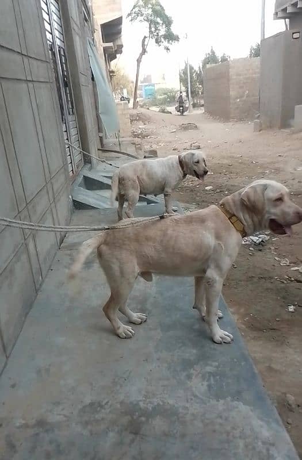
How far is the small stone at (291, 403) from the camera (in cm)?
260.2
